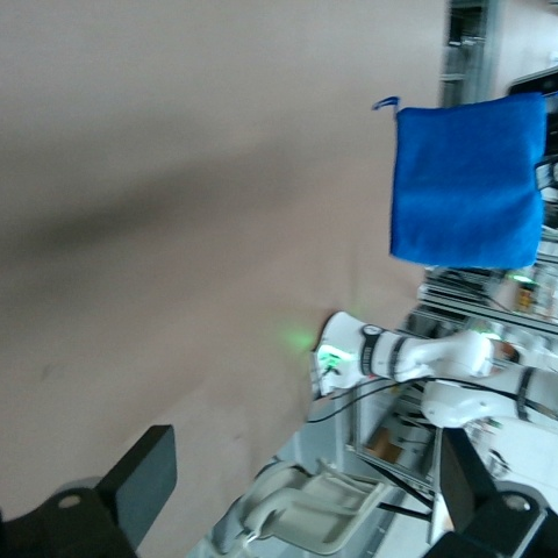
Centering the claw on the towel at pixel 469,180 means moving it 0.106 metres right and 0.122 metres up.
Along the camera's viewing axis, the towel at pixel 469,180 is 0.326 metres out.
